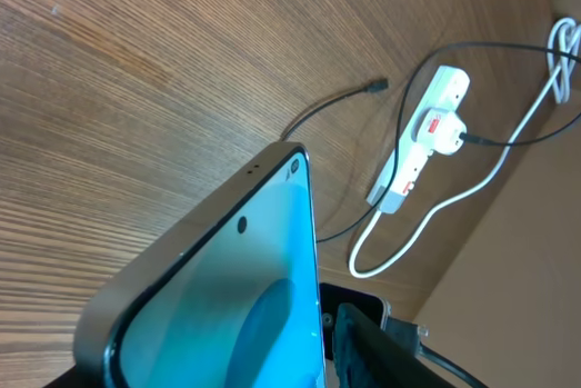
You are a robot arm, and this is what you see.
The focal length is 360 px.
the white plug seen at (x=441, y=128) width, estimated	1.9 in.
